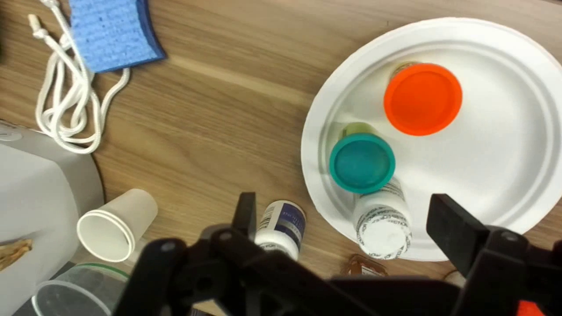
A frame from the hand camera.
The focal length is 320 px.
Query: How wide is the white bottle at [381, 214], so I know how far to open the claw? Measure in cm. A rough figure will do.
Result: roughly 4 centimetres
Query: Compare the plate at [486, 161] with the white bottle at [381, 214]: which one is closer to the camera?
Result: The closer one is the white bottle.
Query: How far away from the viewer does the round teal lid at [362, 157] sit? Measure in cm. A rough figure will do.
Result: Maybe 25 centimetres.
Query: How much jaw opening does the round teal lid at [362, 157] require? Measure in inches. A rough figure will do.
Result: Close to 2 inches.
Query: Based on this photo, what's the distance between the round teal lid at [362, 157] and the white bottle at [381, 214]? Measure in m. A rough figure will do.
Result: ~0.05 metres
